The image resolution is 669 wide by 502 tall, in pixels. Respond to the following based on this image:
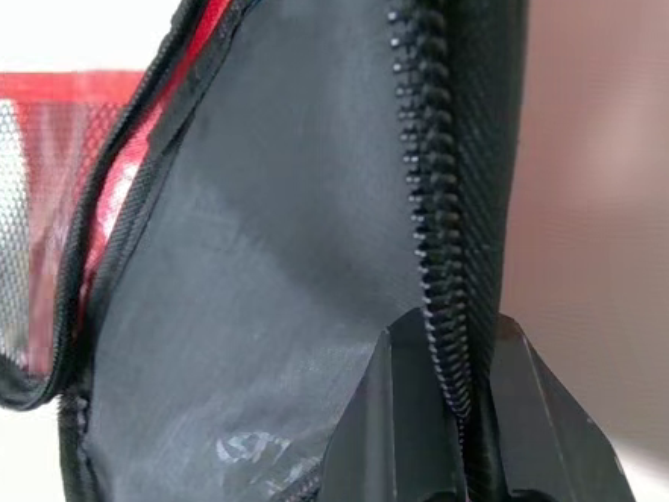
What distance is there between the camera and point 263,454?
11.9 centimetres

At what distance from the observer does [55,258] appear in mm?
207

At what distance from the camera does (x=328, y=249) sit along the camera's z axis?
0.385 feet

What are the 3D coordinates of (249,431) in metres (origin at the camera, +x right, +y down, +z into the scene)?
(-0.017, 0.038, 0.125)

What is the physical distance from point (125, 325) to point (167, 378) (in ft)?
0.099

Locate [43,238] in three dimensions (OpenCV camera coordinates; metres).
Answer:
(-0.098, -0.004, 0.211)

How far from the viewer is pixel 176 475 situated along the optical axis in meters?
0.138

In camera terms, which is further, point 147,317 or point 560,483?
point 147,317

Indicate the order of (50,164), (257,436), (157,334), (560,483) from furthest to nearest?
(50,164) → (157,334) → (257,436) → (560,483)

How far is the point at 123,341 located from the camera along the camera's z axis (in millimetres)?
175

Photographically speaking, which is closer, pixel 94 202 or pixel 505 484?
pixel 505 484

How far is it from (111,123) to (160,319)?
7.0cm

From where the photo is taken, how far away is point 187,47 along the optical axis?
0.586 feet

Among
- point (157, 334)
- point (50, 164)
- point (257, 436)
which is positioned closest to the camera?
point (257, 436)

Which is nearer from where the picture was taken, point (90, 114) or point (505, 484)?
point (505, 484)

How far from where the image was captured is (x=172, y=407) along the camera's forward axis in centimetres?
14.9

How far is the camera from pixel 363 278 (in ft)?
0.356

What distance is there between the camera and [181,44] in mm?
179

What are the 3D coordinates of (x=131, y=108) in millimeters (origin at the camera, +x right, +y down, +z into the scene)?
(-60, -43, 186)

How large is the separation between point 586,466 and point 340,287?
2.38 inches

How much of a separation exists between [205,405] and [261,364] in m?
0.021

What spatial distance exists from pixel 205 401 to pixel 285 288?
0.036 metres
